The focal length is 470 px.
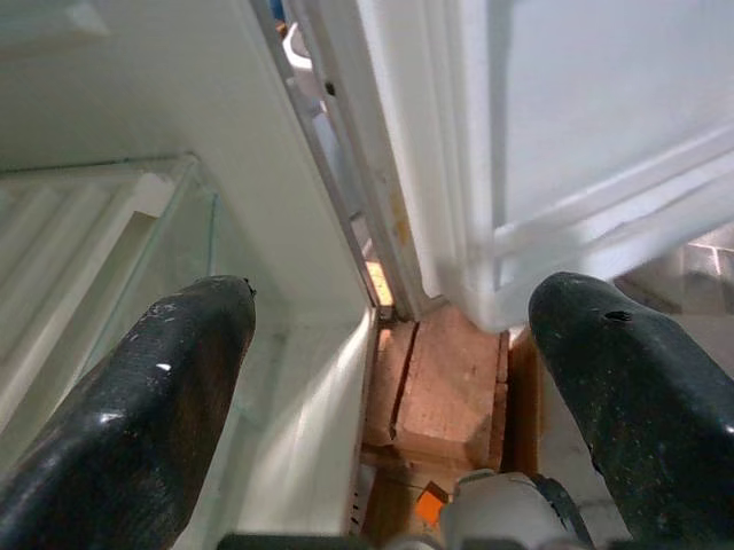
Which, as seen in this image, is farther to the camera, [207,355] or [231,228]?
[231,228]

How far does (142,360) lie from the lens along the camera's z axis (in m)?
0.064

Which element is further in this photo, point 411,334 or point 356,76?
point 411,334

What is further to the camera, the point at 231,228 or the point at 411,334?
the point at 411,334

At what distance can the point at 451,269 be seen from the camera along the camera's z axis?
0.359 m

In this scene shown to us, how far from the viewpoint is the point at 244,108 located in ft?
0.986

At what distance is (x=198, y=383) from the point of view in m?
0.071

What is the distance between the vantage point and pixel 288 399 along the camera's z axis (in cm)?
45.0

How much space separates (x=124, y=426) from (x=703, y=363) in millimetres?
78

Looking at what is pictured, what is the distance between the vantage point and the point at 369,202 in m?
0.354

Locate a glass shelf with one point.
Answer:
[138,264]

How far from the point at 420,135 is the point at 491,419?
1.057ft

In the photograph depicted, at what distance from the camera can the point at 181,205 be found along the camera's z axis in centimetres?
32.5

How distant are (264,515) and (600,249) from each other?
0.358 metres

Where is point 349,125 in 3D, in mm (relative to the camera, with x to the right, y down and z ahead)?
(-13, -95, 297)

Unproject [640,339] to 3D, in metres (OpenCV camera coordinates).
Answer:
(0.041, 0.010, 0.069)

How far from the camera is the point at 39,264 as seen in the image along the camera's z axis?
254 mm
